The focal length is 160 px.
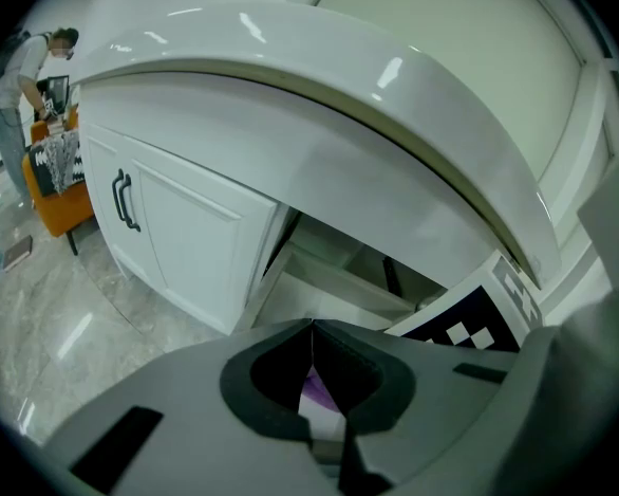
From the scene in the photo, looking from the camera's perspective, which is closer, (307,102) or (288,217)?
(307,102)

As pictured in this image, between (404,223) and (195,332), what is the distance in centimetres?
75.3

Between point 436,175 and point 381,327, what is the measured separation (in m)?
0.256

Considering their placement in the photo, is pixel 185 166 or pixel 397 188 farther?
pixel 185 166

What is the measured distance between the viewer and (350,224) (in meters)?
0.146

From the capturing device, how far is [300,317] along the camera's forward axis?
0.716ft

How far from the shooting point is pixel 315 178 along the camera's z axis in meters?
0.126

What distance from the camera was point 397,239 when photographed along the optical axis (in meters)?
0.143

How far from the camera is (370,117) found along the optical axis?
78 millimetres

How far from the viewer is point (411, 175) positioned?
4.13 inches

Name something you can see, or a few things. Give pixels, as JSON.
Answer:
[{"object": "black handle", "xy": [128, 209]}]

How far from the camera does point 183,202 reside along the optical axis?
170mm

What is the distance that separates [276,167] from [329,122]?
5.7 cm

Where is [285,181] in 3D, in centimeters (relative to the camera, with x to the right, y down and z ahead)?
(-2.1, -5.8, 13.2)

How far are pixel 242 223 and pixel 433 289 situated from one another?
0.319m

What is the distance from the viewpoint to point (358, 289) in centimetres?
23.6

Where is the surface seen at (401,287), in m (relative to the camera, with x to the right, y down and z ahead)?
(0.206, 0.089, 0.323)

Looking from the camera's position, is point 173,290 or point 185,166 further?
point 173,290
